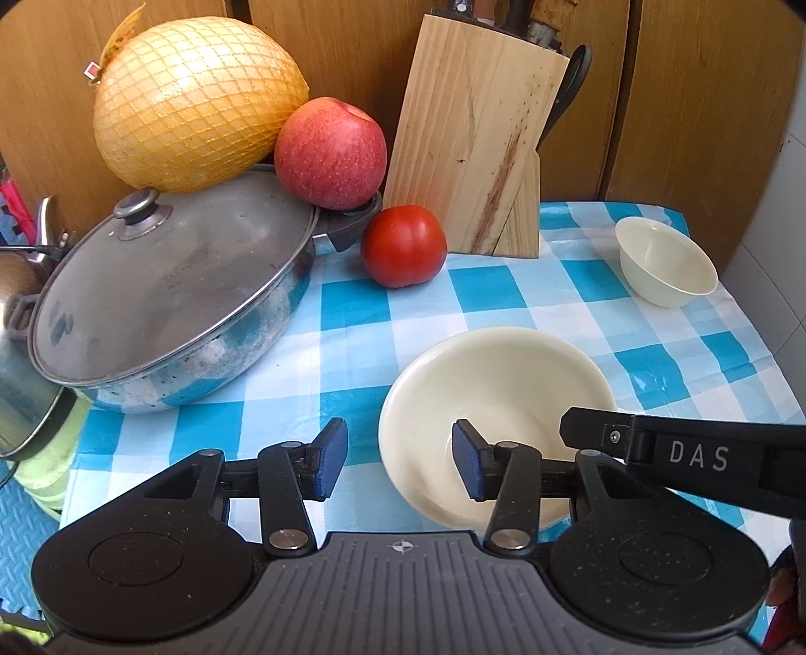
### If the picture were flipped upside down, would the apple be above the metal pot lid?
no

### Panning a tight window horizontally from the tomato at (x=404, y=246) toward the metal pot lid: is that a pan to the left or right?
left

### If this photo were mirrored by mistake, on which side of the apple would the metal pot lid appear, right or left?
right

